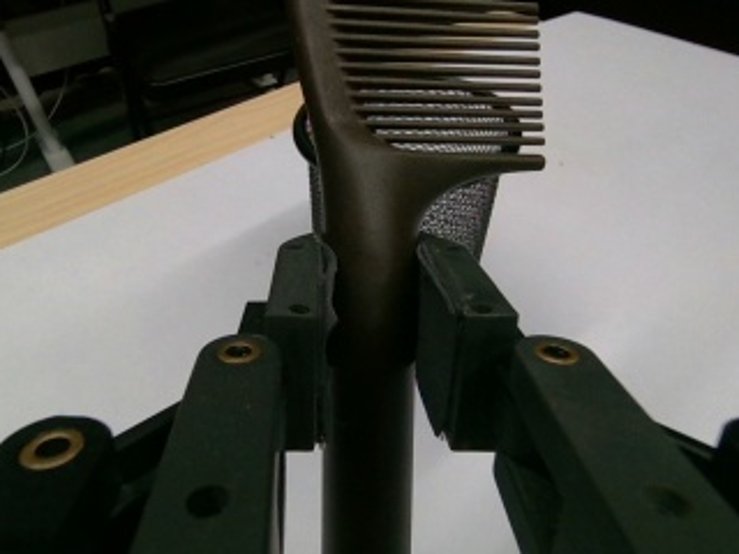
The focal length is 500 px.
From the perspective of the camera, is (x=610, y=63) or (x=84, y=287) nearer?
(x=84, y=287)

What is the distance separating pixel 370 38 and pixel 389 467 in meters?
0.089

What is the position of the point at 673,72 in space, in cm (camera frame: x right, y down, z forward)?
(26.5, -17.9, 45.5)

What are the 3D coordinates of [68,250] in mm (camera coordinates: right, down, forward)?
(-181, -16, 288)

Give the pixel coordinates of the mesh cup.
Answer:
(458, 208)

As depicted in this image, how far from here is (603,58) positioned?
0.474 metres

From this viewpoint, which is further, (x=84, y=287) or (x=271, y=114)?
(x=271, y=114)

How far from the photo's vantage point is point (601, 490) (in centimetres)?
5.1

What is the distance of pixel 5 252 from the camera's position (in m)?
0.286

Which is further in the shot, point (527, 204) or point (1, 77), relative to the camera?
point (1, 77)

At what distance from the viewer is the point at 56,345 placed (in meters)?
0.240

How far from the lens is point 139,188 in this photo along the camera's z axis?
36.3 centimetres

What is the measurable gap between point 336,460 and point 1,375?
21.1 cm

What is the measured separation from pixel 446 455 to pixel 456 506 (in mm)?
20

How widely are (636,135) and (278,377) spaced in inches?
15.62

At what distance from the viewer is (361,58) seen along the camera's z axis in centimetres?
10.7

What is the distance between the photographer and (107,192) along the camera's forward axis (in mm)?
360

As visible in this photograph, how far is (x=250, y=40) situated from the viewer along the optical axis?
41.22 inches
